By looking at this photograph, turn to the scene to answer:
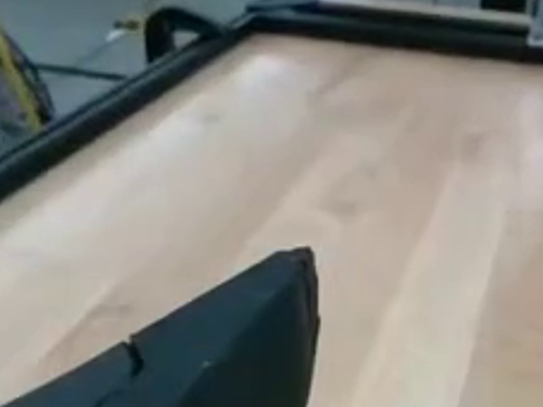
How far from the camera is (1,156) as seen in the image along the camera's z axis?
539mm

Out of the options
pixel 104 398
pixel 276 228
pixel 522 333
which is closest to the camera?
pixel 104 398

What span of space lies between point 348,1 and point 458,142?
1.144ft

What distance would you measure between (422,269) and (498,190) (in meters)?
0.114

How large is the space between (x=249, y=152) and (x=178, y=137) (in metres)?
0.059

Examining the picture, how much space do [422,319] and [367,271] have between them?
52 mm

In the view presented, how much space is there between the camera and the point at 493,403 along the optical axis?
1.067 ft

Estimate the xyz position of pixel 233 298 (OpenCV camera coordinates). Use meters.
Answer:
(-0.004, 0.010, 0.092)

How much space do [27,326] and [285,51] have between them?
1.421 ft

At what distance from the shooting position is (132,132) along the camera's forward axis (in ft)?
1.992

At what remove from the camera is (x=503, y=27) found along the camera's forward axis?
777 millimetres

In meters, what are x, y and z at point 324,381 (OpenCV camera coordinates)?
(0.024, 0.077, 0.348)

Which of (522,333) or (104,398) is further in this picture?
(522,333)

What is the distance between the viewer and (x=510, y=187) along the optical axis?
19.67 inches

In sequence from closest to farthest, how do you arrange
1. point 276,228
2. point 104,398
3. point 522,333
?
point 104,398
point 522,333
point 276,228

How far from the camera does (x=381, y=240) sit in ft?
1.479

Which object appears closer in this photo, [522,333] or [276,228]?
[522,333]

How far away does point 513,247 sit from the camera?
0.434m

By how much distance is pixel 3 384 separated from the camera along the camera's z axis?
1.202 feet

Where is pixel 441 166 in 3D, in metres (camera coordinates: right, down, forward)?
(0.118, -0.025, 0.535)

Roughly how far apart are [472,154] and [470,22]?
0.299 meters

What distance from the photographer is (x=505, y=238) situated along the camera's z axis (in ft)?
1.454
